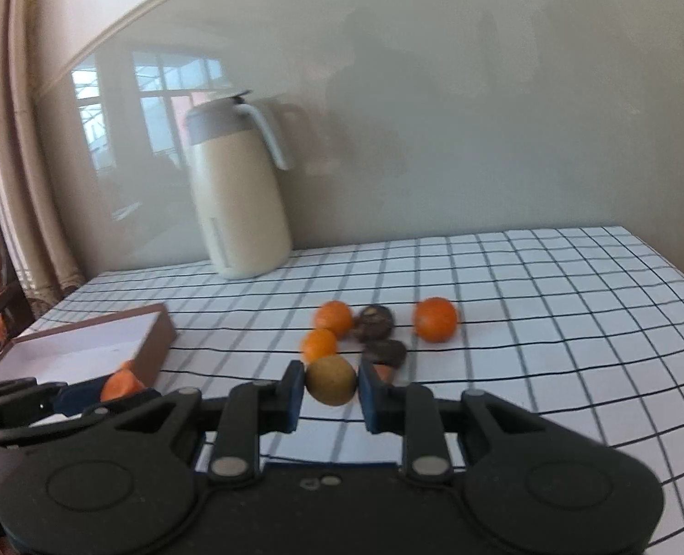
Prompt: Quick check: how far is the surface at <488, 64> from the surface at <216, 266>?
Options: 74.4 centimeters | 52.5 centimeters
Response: 52.5 centimeters

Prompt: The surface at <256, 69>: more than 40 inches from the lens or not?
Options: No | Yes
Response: No

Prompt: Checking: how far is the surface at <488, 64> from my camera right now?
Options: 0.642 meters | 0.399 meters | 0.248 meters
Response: 0.399 meters

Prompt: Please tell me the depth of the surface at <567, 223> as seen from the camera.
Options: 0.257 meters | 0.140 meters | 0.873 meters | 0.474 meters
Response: 0.474 meters

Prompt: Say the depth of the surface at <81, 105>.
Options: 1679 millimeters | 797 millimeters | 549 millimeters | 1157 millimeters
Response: 549 millimeters

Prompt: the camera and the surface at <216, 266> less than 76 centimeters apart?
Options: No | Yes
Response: Yes

